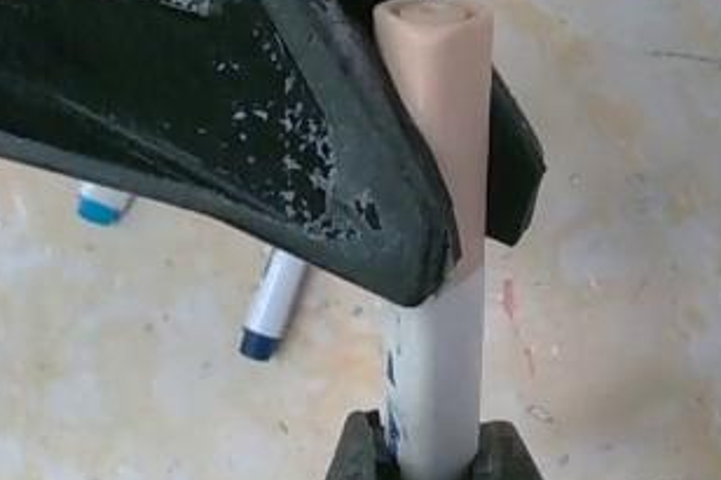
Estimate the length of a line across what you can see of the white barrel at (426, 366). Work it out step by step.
Physical span ≈ 1.3 cm
Opposite edges: (383, 367), (482, 365)
Apparent span = √((482 − 383)² + (367 − 365)²) = 99 px
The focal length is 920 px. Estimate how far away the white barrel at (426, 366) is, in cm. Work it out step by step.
Depth = focal length × physical span / apparent span = 920 × 1.3 / 99 = 12.1 cm
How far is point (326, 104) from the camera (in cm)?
9.0
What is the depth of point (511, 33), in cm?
23.6
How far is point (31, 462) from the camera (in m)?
0.276
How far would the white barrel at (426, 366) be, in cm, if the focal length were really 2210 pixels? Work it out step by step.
Depth = focal length × physical span / apparent span = 2210 × 1.3 / 99 = 29.0 cm
